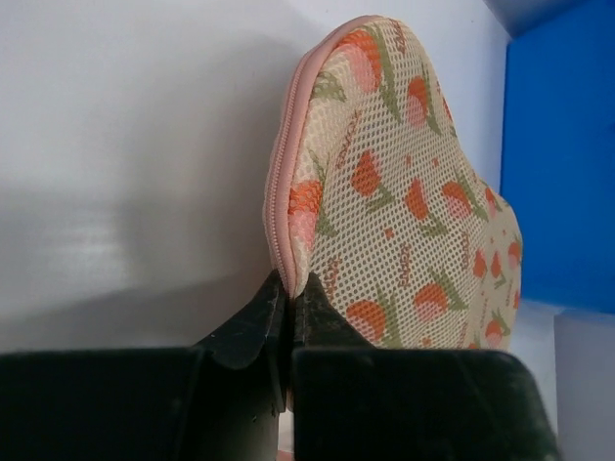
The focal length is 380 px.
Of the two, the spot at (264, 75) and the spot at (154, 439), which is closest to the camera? the spot at (154, 439)
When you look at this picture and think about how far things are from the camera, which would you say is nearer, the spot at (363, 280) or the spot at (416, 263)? the spot at (363, 280)
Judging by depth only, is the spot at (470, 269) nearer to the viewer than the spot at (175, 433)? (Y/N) N
